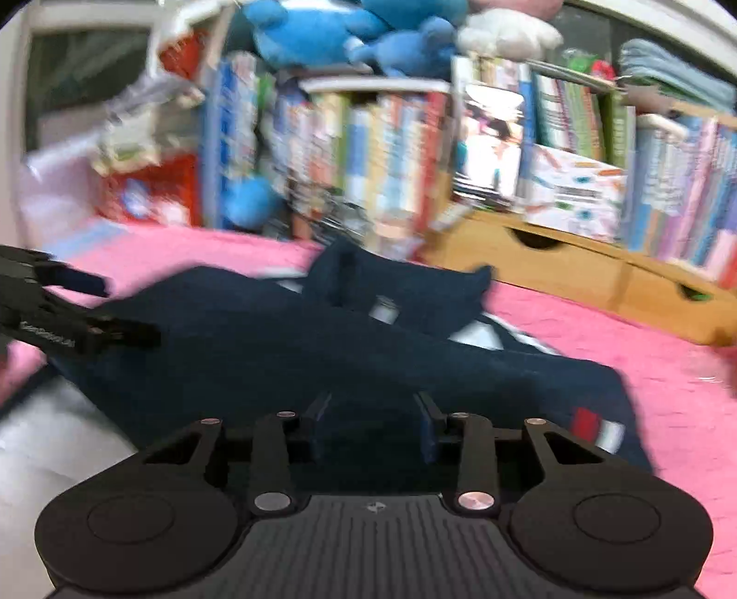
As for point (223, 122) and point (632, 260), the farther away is point (223, 122).
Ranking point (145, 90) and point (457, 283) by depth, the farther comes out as point (145, 90).
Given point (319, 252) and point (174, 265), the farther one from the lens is point (174, 265).
